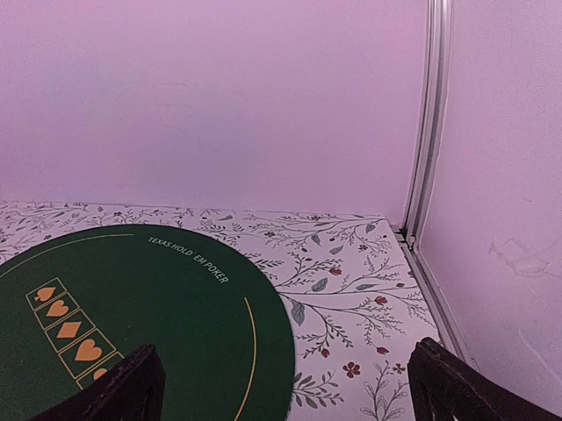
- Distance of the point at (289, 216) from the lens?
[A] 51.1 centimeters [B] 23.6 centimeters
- A
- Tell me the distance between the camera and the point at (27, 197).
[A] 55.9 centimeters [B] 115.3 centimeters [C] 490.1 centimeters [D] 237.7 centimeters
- A
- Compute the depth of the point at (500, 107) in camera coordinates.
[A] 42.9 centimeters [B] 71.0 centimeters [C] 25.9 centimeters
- C
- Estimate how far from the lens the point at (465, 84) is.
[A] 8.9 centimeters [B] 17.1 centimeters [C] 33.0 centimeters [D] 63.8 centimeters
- C
